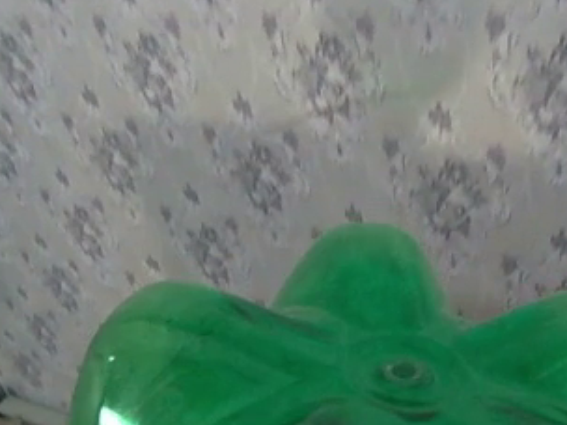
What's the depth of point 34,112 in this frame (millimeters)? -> 506
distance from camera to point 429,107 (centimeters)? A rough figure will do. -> 34
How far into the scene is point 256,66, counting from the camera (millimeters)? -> 387
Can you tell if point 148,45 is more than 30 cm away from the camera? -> yes
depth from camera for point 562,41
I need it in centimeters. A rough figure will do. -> 29
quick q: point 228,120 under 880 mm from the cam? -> yes
